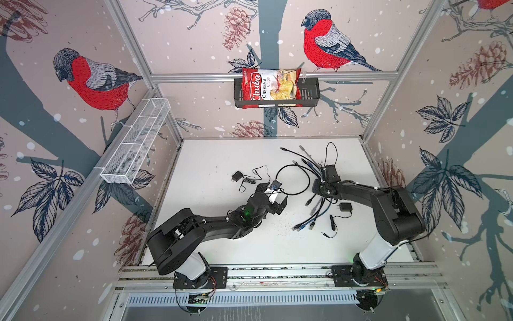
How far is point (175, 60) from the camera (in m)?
0.928
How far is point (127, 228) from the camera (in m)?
0.804
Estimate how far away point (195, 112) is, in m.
1.136
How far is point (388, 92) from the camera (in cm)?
102.8
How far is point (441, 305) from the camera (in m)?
0.693
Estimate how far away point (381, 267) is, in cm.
64.2
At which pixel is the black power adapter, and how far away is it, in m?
(237, 176), 1.040 m
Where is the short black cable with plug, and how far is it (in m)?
(333, 226), 0.865 m
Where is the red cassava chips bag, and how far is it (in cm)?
(257, 84), 90.9 cm
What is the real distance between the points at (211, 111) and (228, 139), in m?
0.216
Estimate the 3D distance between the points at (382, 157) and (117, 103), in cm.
134.2
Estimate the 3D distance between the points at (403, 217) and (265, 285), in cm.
53.3
